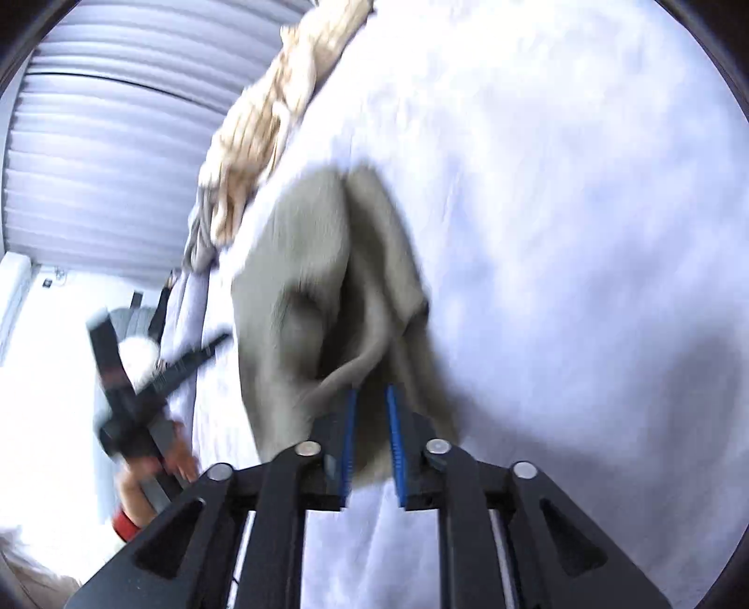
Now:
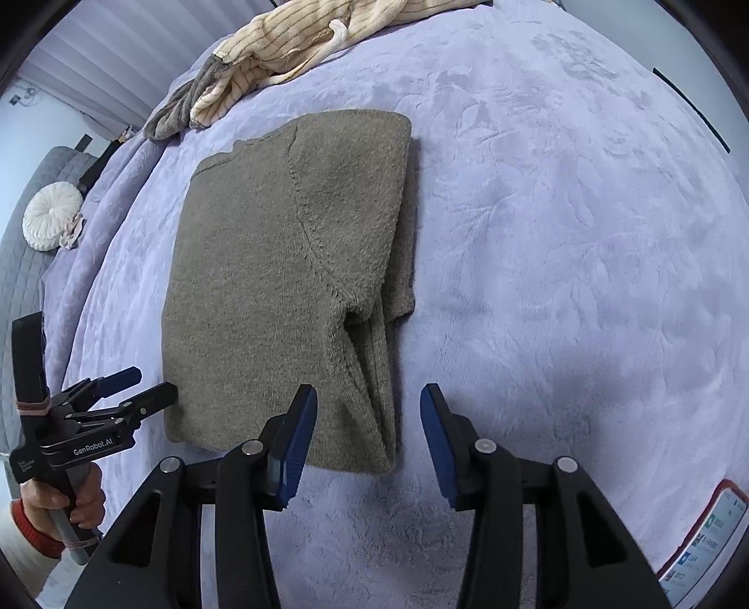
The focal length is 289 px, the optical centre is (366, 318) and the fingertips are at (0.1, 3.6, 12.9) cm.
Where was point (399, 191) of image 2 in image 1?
[341, 226]
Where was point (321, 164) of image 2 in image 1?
[291, 233]
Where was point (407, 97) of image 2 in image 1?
[355, 135]
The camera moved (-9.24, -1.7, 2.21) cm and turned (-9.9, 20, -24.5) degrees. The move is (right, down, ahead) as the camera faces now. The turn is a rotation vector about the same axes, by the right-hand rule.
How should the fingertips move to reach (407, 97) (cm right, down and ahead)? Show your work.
Same point in image 1: (355, 135)
Lens distortion: too large to triangulate
Depth by eye ≈ 20.9 cm
Right of the camera ≈ 3.8 cm
Down from the camera ≈ -20.6 cm
Offset = (right, down, depth) - fingertips = (3.8, -20.6, 20.9) - (0.1, 3.6, 12.9) = (3.7, -24.2, 8.0) cm
Would the fingertips close on that exact spot? no
